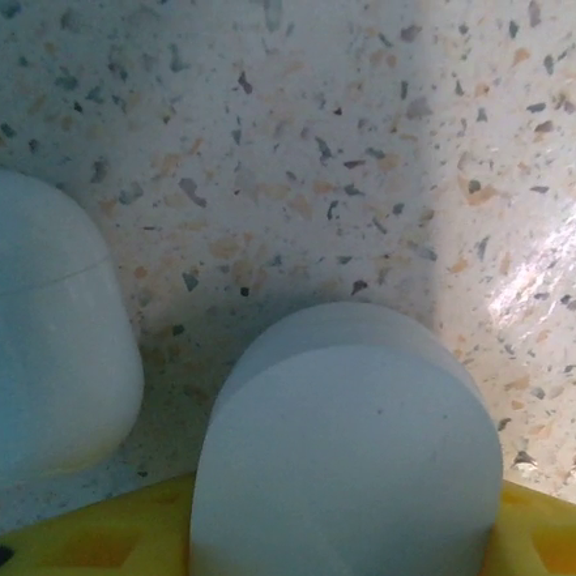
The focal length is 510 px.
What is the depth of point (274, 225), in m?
0.08
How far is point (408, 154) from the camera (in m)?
0.07
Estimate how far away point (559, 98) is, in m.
0.07
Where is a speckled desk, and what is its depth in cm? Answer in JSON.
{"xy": [537, 157], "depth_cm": 7.6}
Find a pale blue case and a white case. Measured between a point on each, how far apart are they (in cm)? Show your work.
Pale blue case: at (1, 346), depth ≈ 6.3 cm
White case: at (348, 470), depth ≈ 6.3 cm
Gap in the image plane ≈ 4.6 cm
Depth gap = 6.3 − 6.3 = 0.0 cm
Total distance = √(gap in the image plane² + depth gap²) = √(4.6² + 0.0²) = 4.6 cm
